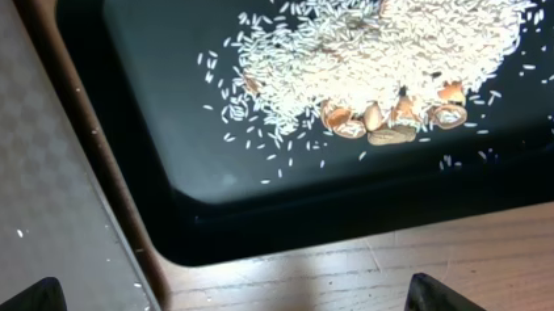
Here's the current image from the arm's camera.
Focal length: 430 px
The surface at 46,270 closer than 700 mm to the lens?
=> Yes
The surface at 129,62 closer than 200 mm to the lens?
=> No
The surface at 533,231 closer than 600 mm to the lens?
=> Yes
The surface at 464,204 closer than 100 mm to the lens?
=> No
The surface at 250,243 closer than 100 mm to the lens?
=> No
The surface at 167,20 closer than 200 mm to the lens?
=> No
